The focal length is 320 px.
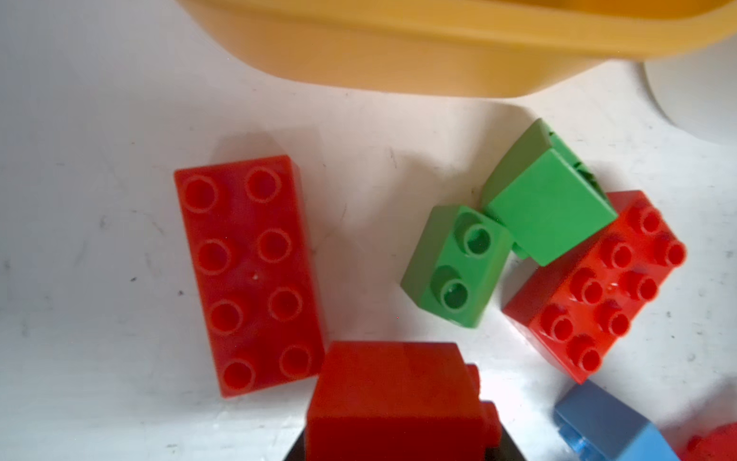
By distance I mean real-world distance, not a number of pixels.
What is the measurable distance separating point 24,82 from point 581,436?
0.218 meters

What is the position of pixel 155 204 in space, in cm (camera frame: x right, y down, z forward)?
(-6.9, -0.8, 11.3)

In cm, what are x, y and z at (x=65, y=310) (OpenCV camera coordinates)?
(-9.6, 2.4, 11.2)

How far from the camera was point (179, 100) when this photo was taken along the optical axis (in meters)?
0.112

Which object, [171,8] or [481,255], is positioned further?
[171,8]

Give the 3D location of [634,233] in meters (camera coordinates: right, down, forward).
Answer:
(0.098, 0.001, 0.108)

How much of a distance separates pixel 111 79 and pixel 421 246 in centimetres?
11.1

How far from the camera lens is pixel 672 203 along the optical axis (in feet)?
0.423

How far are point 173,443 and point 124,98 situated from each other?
109mm

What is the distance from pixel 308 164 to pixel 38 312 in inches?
3.74

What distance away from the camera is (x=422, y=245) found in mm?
113

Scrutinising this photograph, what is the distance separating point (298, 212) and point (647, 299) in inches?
4.90

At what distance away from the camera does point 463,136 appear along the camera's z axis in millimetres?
120

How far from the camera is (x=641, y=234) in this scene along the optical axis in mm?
106

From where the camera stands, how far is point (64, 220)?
111mm

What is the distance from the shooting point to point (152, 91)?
0.366ft

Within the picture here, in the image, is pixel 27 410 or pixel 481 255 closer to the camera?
pixel 481 255

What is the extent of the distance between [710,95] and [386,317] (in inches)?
5.34

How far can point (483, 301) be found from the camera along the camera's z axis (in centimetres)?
9.7

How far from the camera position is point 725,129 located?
10.8 centimetres
